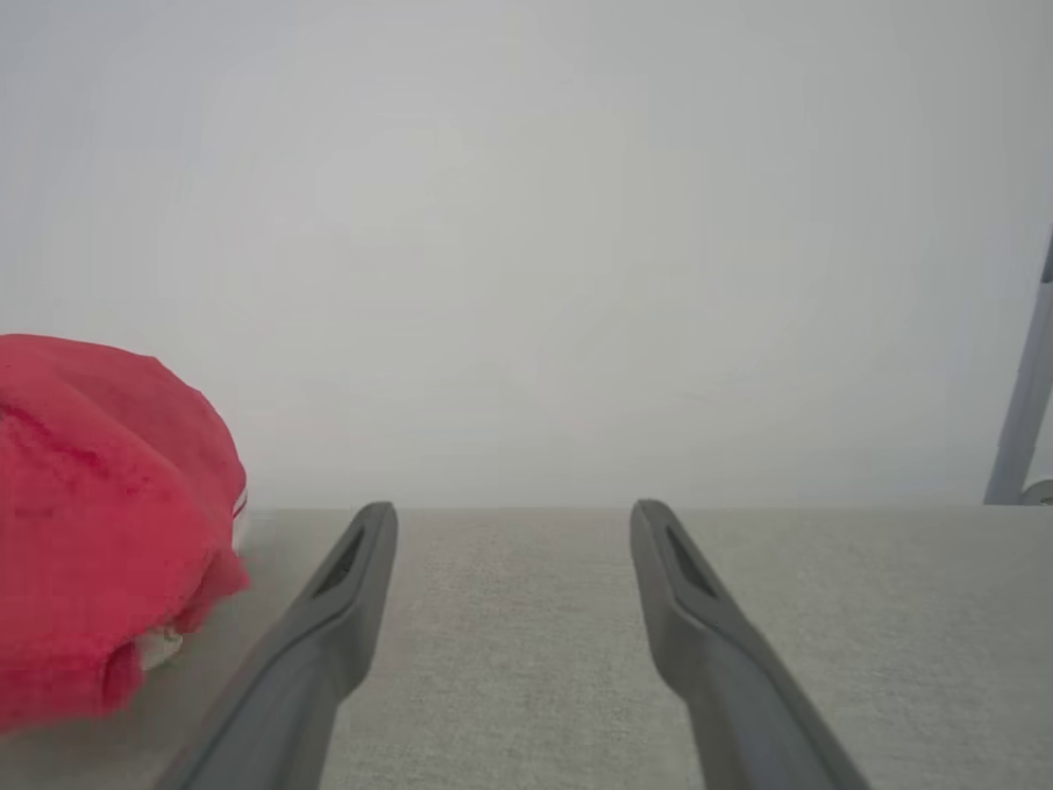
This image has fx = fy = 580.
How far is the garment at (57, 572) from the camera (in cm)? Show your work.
Actual span: about 14.0 cm
Opposite edges: (26, 335), (77, 715)
Span in pixels = sqrt((77 - 26)^2 + (715 - 335)^2) = 383 px
Distance = focal length * actual span / span in pixels = 580 * 14.0 / 383 = 21.2 cm
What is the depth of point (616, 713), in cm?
22.8
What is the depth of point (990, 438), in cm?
45.5
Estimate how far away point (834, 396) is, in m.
0.46
